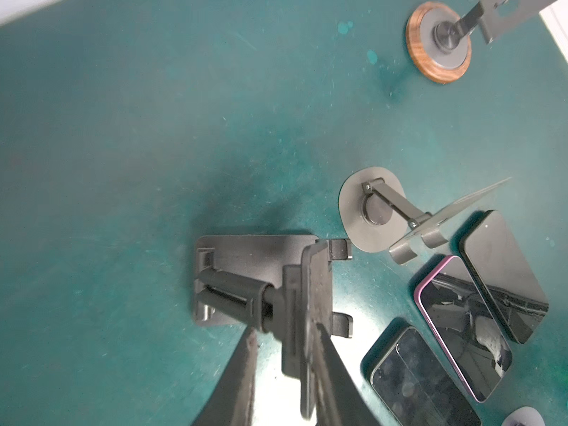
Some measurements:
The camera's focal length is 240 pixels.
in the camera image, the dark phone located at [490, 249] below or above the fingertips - above
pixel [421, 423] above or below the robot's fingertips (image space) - below
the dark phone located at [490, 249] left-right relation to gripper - right
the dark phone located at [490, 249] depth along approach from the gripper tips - 17cm
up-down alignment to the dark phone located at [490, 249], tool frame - 8cm down
